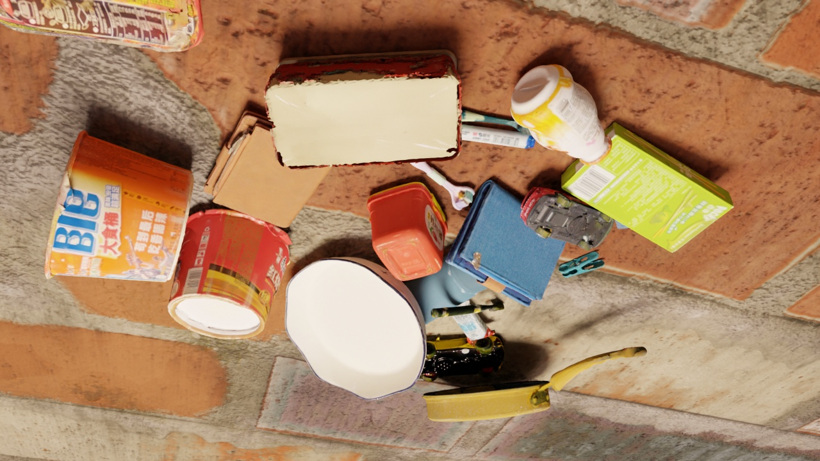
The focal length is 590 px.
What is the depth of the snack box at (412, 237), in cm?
66.1
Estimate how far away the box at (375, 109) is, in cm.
52.3
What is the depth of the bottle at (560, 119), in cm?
54.8
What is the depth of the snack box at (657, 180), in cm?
62.4
